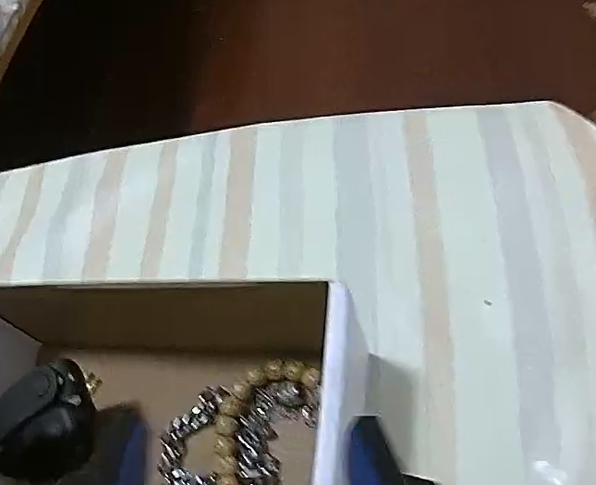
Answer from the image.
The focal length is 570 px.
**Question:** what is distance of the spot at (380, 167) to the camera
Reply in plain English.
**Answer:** Approximately 0.290 m.

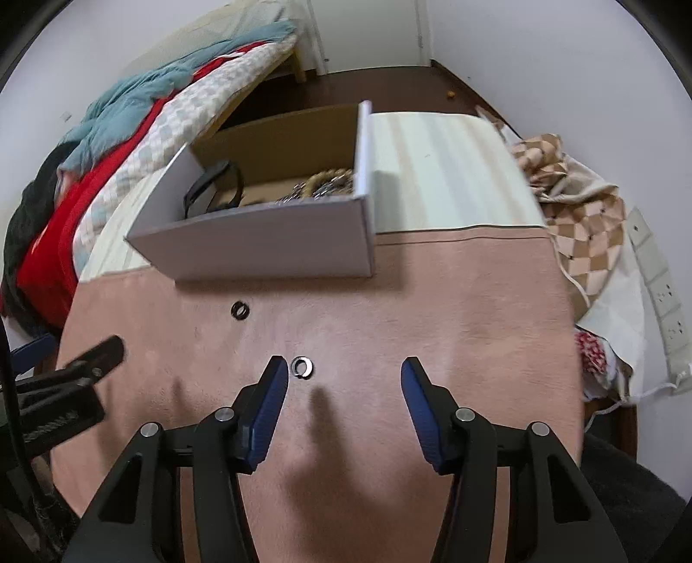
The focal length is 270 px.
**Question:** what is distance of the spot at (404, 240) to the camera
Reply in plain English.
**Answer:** Approximately 0.188 m.

